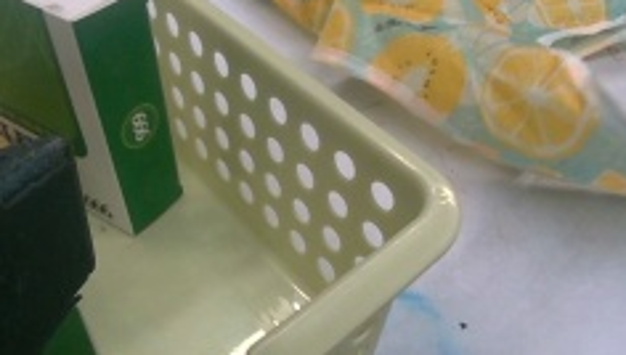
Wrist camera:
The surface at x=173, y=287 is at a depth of 210 mm.
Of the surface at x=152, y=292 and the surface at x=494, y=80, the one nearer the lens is the surface at x=152, y=292.
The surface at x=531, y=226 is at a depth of 241 mm.
